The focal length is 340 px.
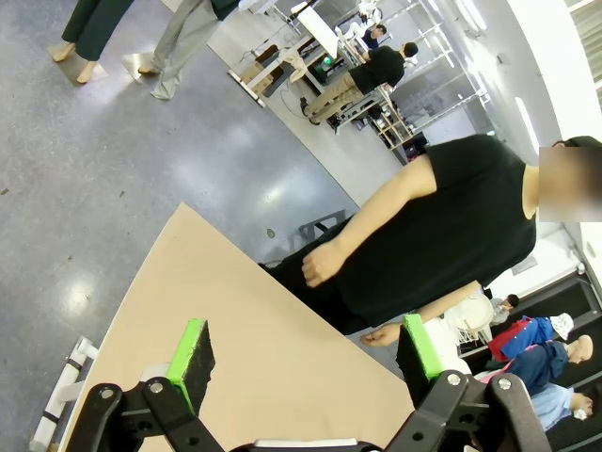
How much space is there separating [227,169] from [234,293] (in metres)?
1.711

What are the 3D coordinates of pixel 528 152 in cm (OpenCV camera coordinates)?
(358.7, -124.3, 443.6)

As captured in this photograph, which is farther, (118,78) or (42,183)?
(118,78)

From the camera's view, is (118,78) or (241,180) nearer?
(118,78)

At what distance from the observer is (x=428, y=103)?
5.247m

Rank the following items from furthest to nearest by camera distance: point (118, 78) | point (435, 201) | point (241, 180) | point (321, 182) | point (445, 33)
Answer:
point (445, 33) > point (321, 182) > point (241, 180) > point (118, 78) > point (435, 201)

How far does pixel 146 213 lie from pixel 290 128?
2088 millimetres

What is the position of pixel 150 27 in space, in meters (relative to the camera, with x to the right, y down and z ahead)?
(-1.193, -1.613, 2.189)

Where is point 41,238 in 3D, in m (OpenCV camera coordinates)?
(-1.012, 0.030, 1.066)

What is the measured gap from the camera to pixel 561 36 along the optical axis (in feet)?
7.427

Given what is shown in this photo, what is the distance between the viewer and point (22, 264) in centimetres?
96.1

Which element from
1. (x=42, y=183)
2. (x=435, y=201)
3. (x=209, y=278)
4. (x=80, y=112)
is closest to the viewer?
(x=209, y=278)

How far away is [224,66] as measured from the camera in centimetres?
283.1

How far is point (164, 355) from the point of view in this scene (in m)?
0.455

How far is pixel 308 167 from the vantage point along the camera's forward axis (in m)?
3.258

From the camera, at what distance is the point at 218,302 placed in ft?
1.925

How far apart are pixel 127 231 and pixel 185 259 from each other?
1.028m

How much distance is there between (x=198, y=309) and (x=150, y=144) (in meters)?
1.502

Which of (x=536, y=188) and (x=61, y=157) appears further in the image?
(x=61, y=157)

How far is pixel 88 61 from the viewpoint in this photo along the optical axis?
1.465m

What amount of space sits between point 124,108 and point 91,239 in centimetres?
86.2

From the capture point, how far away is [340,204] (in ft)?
11.349

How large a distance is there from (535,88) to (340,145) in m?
2.663
